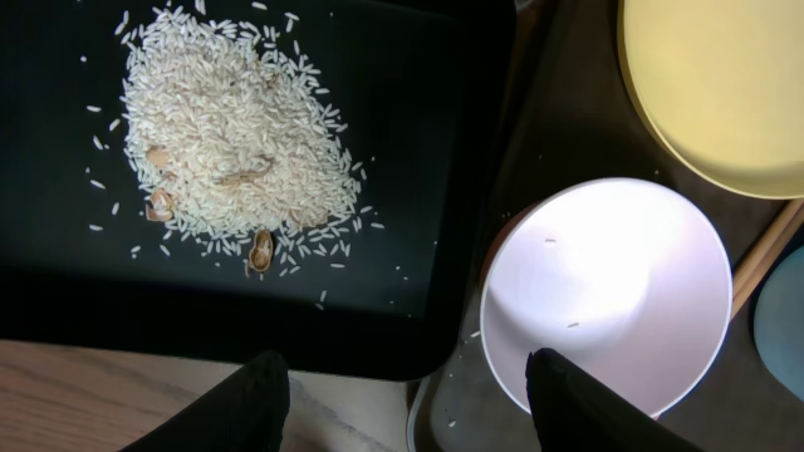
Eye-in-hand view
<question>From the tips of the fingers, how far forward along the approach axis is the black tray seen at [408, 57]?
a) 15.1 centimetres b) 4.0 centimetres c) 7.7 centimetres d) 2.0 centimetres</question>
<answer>a</answer>
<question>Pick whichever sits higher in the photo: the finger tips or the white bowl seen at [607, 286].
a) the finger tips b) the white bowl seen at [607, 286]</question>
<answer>b</answer>
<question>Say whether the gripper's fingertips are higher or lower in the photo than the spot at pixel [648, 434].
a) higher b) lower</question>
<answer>a</answer>
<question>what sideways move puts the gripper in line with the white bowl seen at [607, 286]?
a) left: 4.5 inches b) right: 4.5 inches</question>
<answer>b</answer>
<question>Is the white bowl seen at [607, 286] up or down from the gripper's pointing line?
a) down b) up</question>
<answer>a</answer>
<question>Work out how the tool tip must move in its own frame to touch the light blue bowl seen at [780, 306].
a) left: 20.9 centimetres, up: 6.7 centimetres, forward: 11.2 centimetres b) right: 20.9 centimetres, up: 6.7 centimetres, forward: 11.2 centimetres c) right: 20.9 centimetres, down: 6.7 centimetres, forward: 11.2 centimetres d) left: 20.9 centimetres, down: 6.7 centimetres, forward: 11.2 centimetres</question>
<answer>c</answer>
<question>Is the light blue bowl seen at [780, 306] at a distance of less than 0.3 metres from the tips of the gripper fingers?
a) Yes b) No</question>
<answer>a</answer>
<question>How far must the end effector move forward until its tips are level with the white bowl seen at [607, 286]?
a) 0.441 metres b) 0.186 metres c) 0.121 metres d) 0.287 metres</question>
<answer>c</answer>
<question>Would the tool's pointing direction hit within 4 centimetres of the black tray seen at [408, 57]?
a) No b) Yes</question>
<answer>a</answer>
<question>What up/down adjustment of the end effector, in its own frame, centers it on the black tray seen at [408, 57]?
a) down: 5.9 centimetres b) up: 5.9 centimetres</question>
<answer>b</answer>
